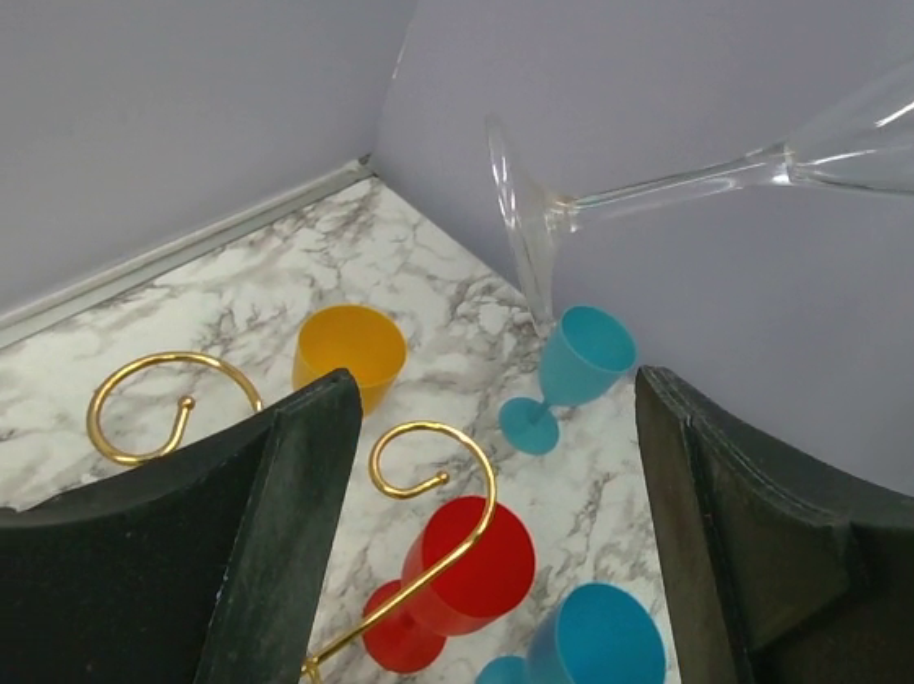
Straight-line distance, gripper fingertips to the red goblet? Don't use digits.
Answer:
thirty-four centimetres
